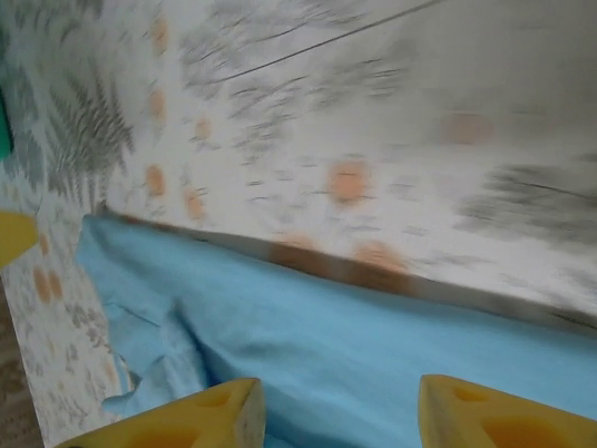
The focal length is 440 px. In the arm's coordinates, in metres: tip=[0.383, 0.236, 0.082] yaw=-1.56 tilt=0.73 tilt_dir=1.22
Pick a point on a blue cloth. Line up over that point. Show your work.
Blue cloth: at (203, 314)
Going straight down, the gripper lands at: (461, 310)
Gap right in the picture ≈ -0.135 m
Gap up in the picture ≈ -0.032 m
Picture right, in the arm's axes = (cos(yaw), sin(yaw)) = (cos(-1.56), sin(-1.56)) = (0.011, -1.000)
Picture up, in the arm's axes = (-sin(yaw), cos(yaw)) = (1.000, 0.011)
Move = gap right × picture right + gap up × picture up = -0.135 × (0.011, -1.000) + (-0.032) × (1.000, 0.011) = (-0.033, 0.135) m
Goal = tip + move = (0.383, 0.236) + (-0.033, 0.135) = (0.350, 0.371) m
Length of the move = √((-0.033)² + 0.135²) = 0.139 m
Lined up before moving (within 0.02 m)? 0.139 ≥ 0.02, so no
